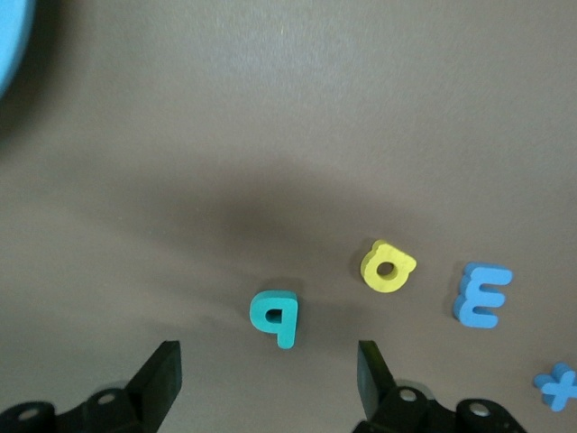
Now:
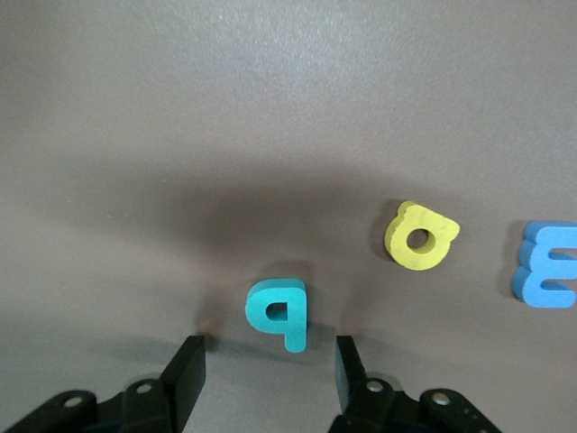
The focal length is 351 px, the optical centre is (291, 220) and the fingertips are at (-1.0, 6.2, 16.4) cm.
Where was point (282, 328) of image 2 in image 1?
[277, 329]
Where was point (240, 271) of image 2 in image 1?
[246, 281]
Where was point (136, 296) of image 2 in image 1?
[162, 295]
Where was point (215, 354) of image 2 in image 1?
[220, 347]
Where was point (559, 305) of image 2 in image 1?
[485, 326]
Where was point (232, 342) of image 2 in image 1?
[234, 337]
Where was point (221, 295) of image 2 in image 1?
[230, 299]
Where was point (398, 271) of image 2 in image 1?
[369, 292]
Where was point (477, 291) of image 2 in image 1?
[427, 311]
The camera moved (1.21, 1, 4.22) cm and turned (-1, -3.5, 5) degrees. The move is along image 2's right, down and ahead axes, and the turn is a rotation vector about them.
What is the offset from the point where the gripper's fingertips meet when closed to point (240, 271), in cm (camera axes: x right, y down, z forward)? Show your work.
In image 1: (246, 281)
Lens distortion: small
Corrected for the turn = (246, 281) rotated by (1, 3.5, -5) degrees = (273, 277)
Shift in x = 273 − 240 = 33 px
Pixels from centre = 273 − 291 = -18 px
Depth = (focal length × move right − pixels from centre × move ahead) / shift = (351 × 1.21 − (-18) × 4.22) / 33 = (424.71 − (-75.96)) / 33 = 500.67 / 33 = 15.2 cm
Right of the camera = (x − centre x) × depth / focal length = (240 − 291) × 15.2 / 351 = -2.2 cm
Down from the camera = (y − centre y) × depth / focal length = (271 − 220) × 15.2 / 351 = 2.2 cm
Offset = (right, down, depth) − fingertips = (-2.2, 2.2, 15.2) − (-1.0, 6.2, 16.4) = (-1.2, -4.0, -1.2) cm
Between the fingers? no
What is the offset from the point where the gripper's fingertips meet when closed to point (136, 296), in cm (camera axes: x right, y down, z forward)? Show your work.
In image 1: (162, 295)
Lens distortion: small
Corrected for the turn = (162, 295) rotated by (1, 3.5, -5) degrees = (193, 297)
Shift in x = 193 − 136 = 57 px
Pixels from centre = 193 − 291 = -98 px
Depth = (focal length × move right − pixels from centre × move ahead) / shift = (351 × 1.21 − (-98) × 4.22) / 57 = (424.71 − (-413.56)) / 57 = 838.27 / 57 = 14.7 cm
Right of the camera = (x − centre x) × depth / focal length = (136 − 291) × 14.7 / 351 = -6.5 cm
Down from the camera = (y − centre y) × depth / focal length = (296 − 220) × 14.7 / 351 = 3.2 cm
Offset = (right, down, depth) − fingertips = (-6.5, 3.2, 14.7) − (-1.0, 6.2, 16.4) = (-5.5, -3.0, -1.7) cm
Between the fingers? no
